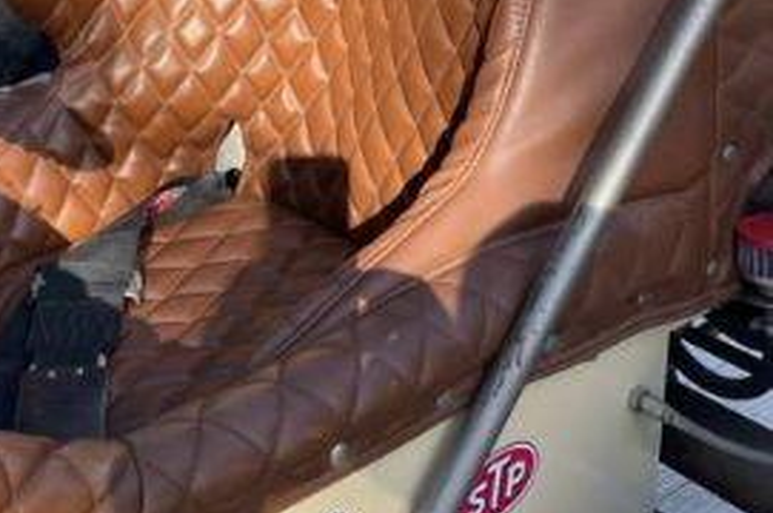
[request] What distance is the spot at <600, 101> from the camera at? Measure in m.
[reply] Around 1.951 m.
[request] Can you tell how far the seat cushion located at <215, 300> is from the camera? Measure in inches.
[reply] Around 84.8 in.
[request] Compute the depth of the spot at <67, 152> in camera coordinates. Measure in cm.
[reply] Around 227.5 cm.
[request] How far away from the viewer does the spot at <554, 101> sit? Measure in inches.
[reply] Around 76.8 in.
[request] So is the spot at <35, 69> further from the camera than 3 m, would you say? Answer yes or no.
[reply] No.
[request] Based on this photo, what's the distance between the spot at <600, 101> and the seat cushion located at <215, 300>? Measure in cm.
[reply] Around 47.5 cm.
